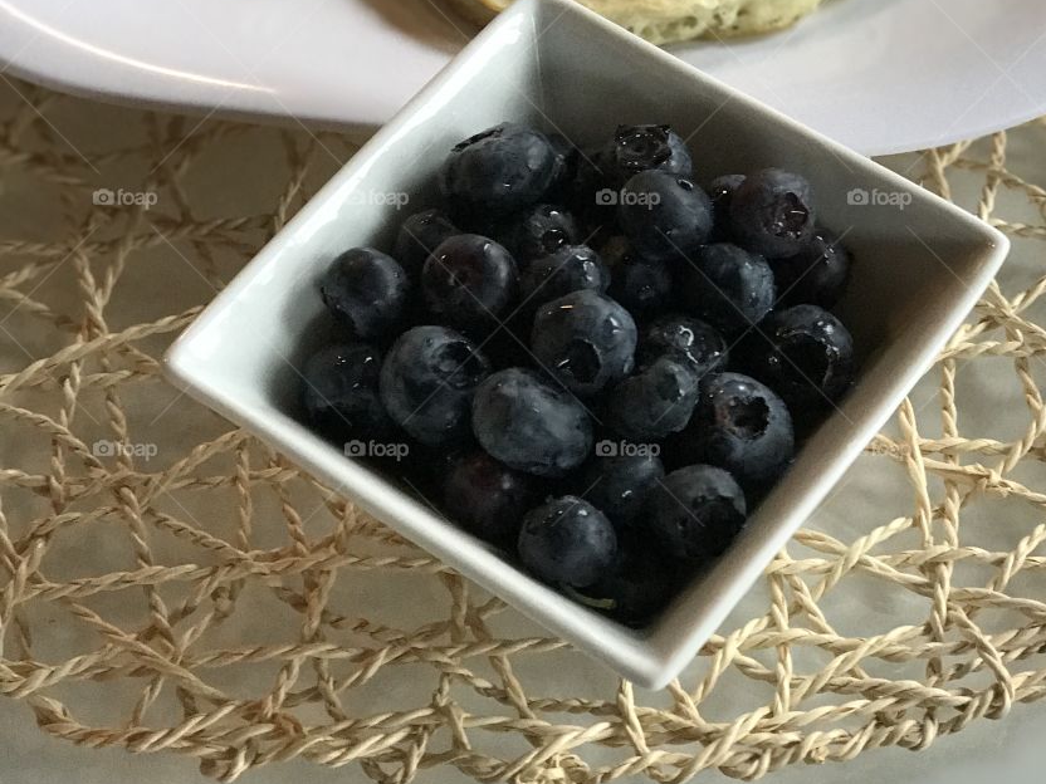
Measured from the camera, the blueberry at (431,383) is 267 millimetres away.
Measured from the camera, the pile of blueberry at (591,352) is 265 millimetres away.
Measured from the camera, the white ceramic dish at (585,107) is 305 millimetres away.
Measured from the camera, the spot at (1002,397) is 332 millimetres away.
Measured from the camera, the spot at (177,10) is 351 millimetres away.
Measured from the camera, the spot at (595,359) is 266 millimetres away.
